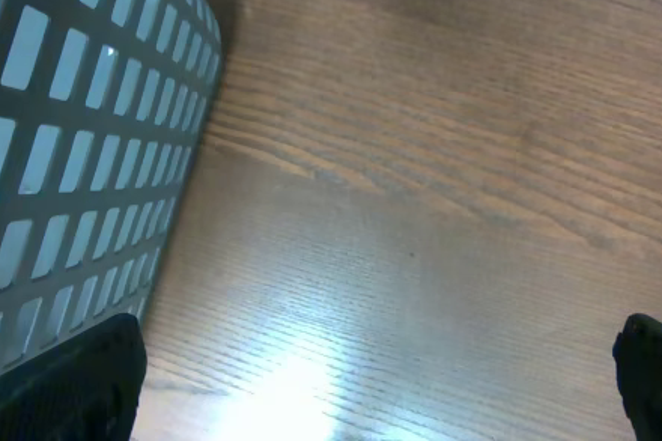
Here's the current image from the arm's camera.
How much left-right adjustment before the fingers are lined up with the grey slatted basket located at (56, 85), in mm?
Left: 121 mm
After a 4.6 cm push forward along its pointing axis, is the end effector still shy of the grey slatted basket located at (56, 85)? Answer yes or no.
Yes
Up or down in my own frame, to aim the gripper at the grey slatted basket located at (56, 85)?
Up
